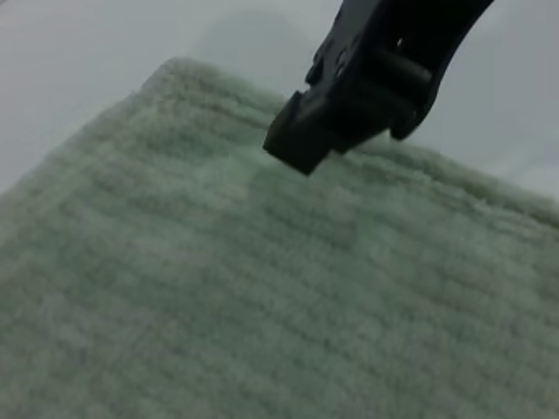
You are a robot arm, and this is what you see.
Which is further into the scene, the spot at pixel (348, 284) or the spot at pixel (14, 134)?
The spot at pixel (14, 134)
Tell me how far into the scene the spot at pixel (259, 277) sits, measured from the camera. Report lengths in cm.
33.3cm
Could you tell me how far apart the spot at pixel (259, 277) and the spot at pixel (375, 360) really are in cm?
4.9cm
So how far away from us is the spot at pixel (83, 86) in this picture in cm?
41.8cm
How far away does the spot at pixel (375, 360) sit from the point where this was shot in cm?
30.8cm
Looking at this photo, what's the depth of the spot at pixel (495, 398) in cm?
29.7cm
